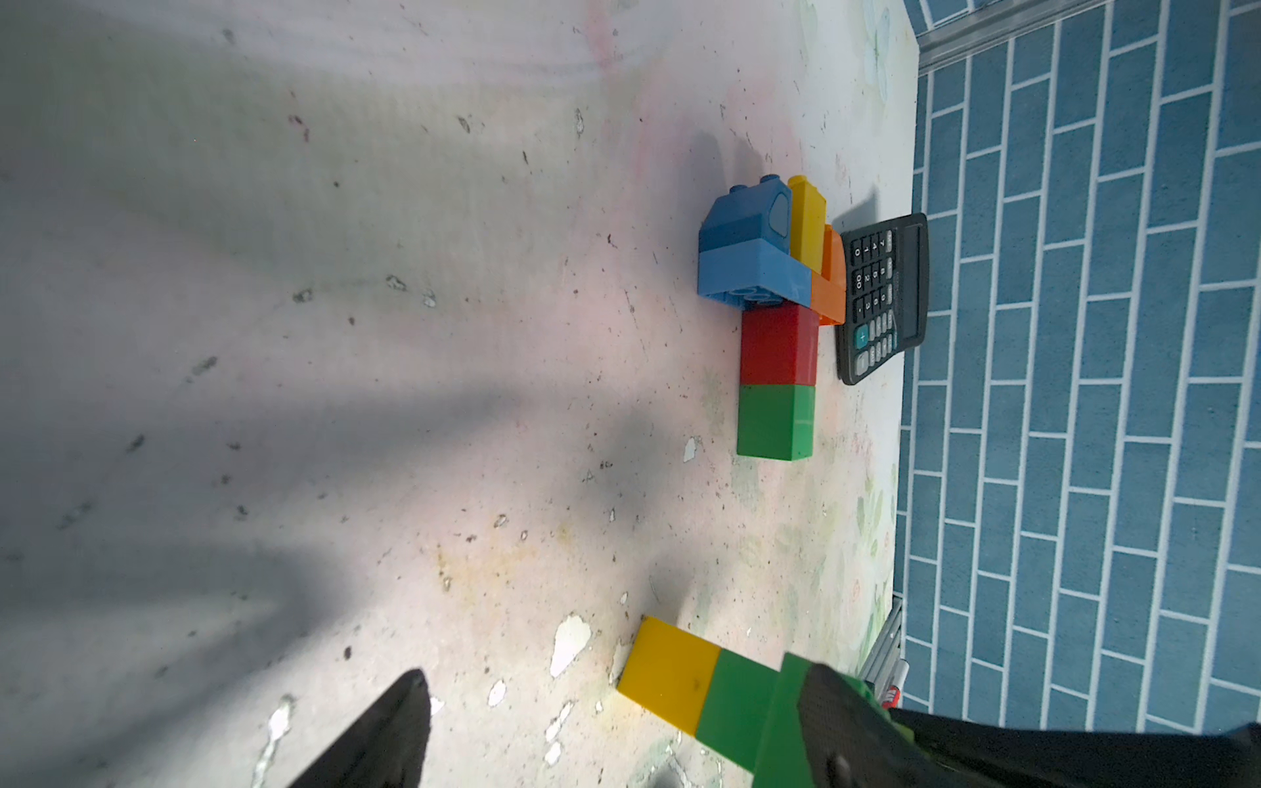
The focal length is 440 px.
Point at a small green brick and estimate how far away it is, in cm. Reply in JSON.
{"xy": [777, 408], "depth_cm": 23.7}
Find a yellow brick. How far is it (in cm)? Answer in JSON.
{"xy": [667, 674], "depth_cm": 17.7}
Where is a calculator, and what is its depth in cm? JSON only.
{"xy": [886, 250], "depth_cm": 38.9}
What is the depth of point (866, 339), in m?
0.380
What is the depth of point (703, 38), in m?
0.205
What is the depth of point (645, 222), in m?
0.183
